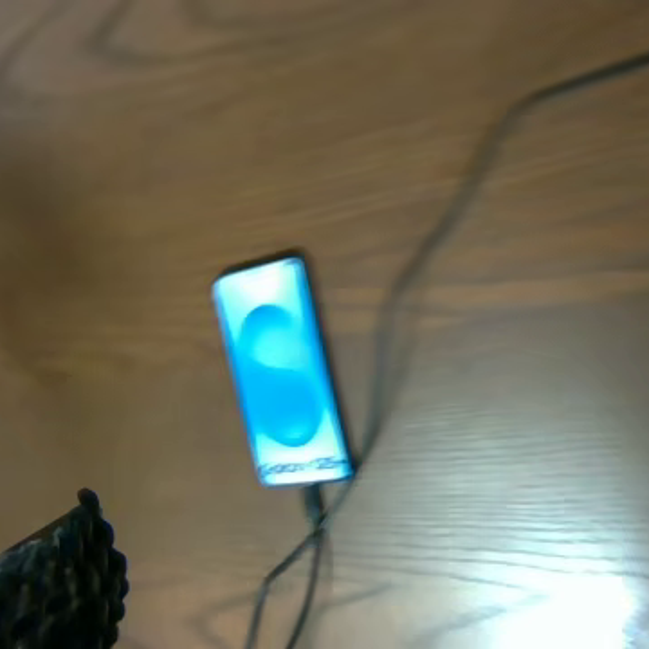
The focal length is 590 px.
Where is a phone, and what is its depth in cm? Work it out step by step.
Pixel: (265, 305)
Edge pixels: (256, 261), (306, 484)
Apparent span = √((306 - 256)² + (484 - 261)²) = 229 px
True span ≈ 16.1 cm
Distance from the camera = focal length · true span / apparent span = 590 · 16.1 / 229 = 41.5 cm
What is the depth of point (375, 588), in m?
0.42
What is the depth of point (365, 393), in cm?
39.9
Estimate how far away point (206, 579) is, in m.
0.47
